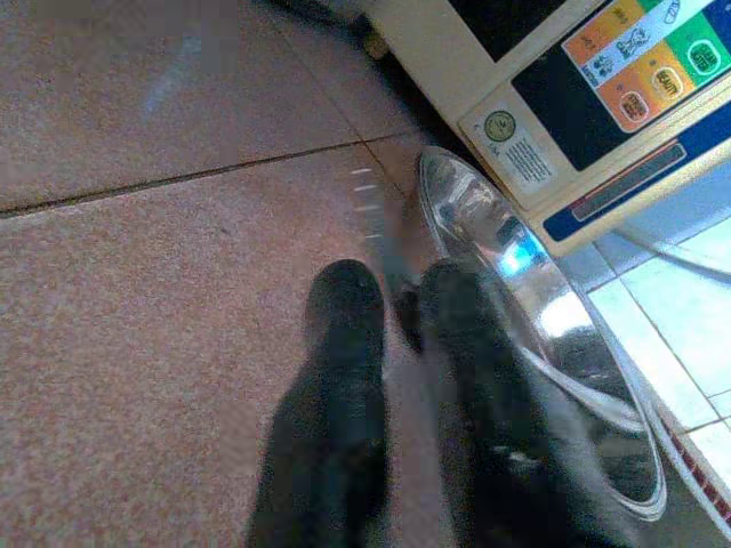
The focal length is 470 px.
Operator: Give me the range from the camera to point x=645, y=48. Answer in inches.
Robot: 9.8 inches.
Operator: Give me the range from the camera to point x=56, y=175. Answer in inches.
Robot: 3.7 inches.
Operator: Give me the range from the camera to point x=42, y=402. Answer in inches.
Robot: 2.8 inches.
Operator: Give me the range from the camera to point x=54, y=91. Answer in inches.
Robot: 4.1 inches.
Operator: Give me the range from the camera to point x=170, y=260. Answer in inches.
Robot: 4.1 inches.
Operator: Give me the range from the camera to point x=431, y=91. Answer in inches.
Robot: 11.5 inches.
